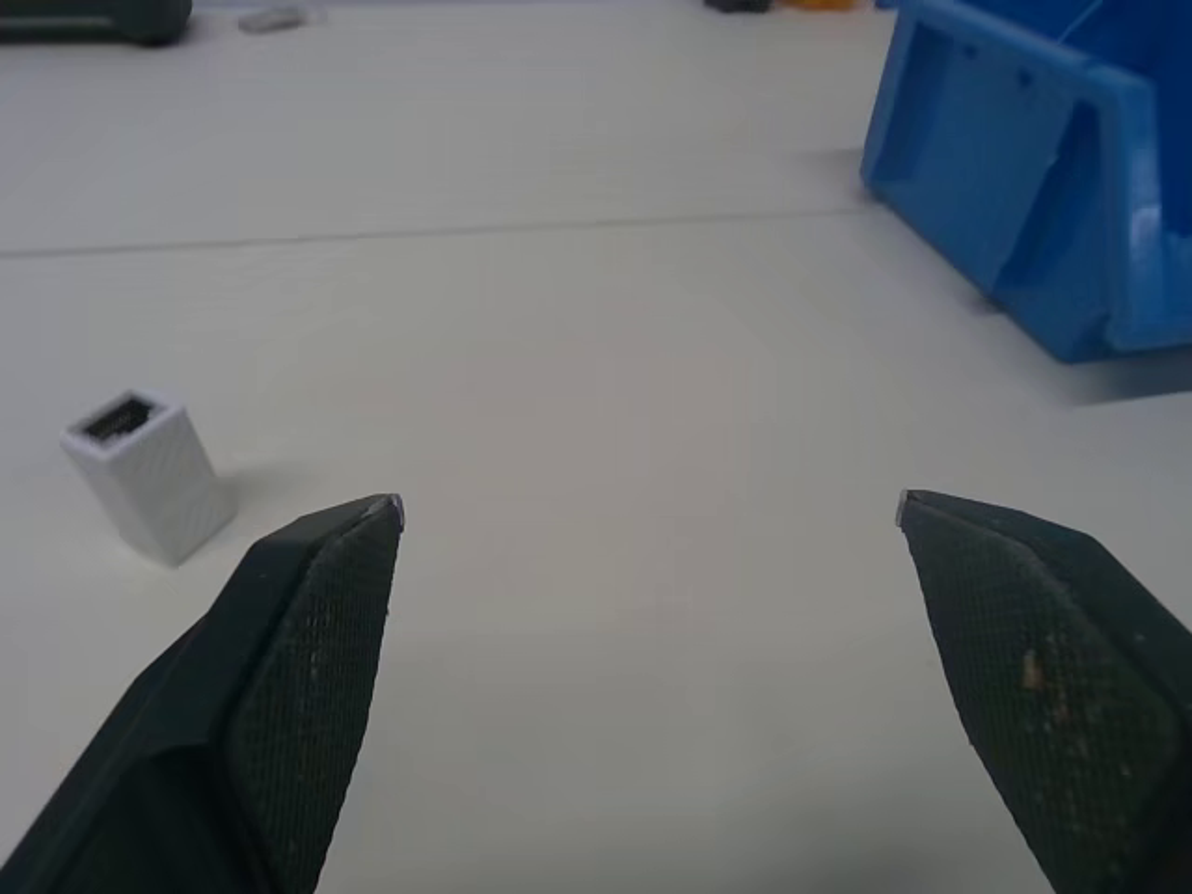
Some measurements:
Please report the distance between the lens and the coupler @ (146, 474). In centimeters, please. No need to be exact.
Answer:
18 centimeters
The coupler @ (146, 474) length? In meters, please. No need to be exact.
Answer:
0.04 meters
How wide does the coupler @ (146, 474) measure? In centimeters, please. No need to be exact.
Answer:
3 centimeters
